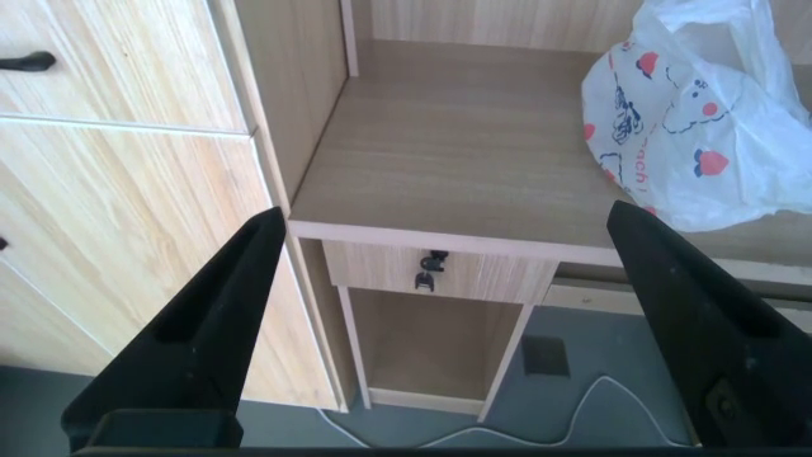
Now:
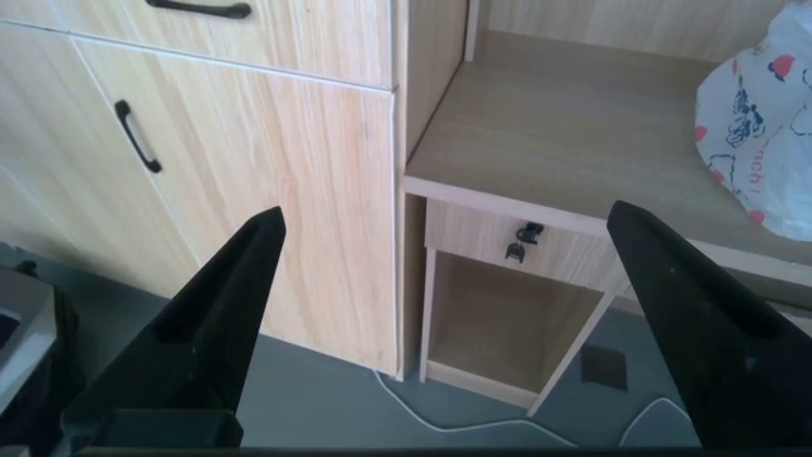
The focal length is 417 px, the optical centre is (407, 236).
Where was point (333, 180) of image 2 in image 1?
[212, 233]
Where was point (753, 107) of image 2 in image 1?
[630, 104]
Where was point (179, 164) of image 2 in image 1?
[28, 237]
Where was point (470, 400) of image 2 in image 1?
[419, 417]
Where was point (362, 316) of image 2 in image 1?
[285, 361]
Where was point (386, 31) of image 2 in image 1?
[223, 71]
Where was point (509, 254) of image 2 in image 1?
[418, 283]
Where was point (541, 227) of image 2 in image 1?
[445, 254]
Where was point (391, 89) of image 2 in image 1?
[248, 132]
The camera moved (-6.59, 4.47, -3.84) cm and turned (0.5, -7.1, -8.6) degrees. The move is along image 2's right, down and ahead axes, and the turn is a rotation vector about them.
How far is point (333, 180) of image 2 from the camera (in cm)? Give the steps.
Match in image 1: (212, 233)
Lens distortion: small
Without the rotation = (212, 233) rotated by (-0.5, 7.1, 8.6) degrees = (274, 213)
Parallax in x = 274 - 333 = -59 px
Pixels from centre = 274 - 407 = -133 px
Depth = (focal length * move right - pixels from centre * move ahead) / parallax = (417 * (-6.59) - (-133) * (-3.84)) / (-59) = (-2748.03 - 510.72) / (-59) = -3258.75 / (-59) = 55.2 cm
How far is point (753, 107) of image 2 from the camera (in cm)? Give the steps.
Match in image 1: (630, 104)
Lens distortion: small
Without the rotation = (630, 104) rotated by (-0.5, 7.1, 8.6) degrees = (720, 139)
Parallax in x = 720 - 753 = -33 px
Pixels from centre = 720 - 407 = 313 px
Depth = (focal length * move right - pixels from centre * move ahead) / parallax = (417 * (-6.59) - 313 * (-3.84)) / (-33) = (-2748.03 - (-1201.92)) / (-33) = -1546.11 / (-33) = 46.9 cm
